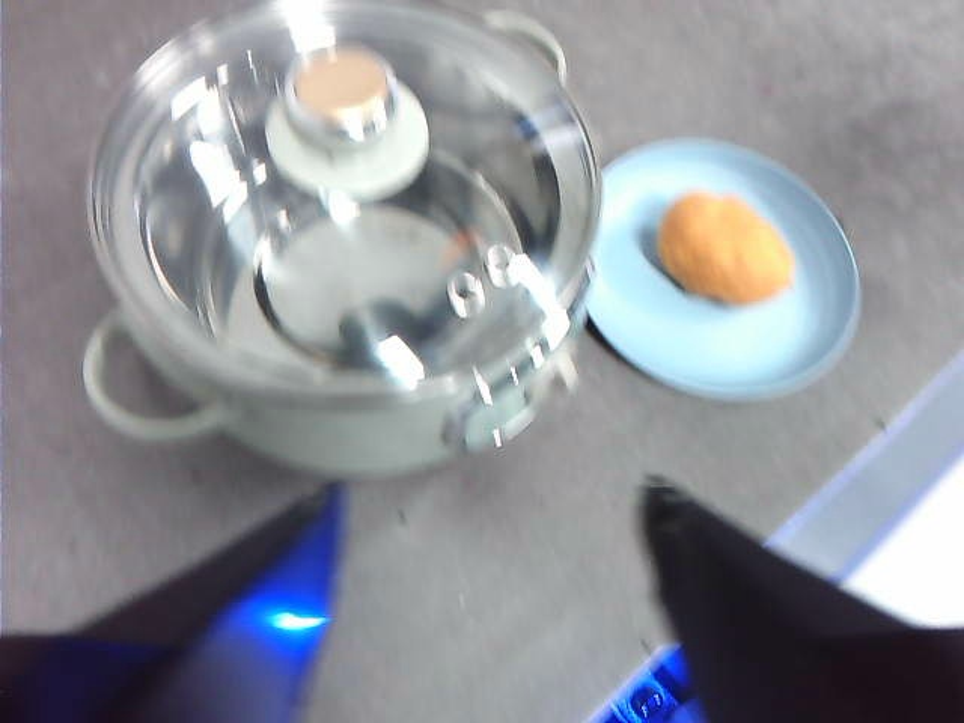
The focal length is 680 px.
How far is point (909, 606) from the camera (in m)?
0.410
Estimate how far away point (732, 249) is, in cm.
44.0
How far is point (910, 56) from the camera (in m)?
0.589
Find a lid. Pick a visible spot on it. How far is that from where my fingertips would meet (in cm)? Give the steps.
Where the fingertips would meet: at (492, 500), depth ~ 13.3 cm
Lid: at (347, 195), depth ~ 29.7 cm
Forward = object depth - fingertip depth = 29.7 - 13.3 = 16.4 cm
Right of the fingertips ~ -6.3 cm
Down from the fingertips ~ -9.9 cm
Straight-line distance = sqrt(forward**2 + right**2 + down**2) = sqrt(16.4**2 + (-6.3)**2 + (-9.9)**2) = 20.2 cm
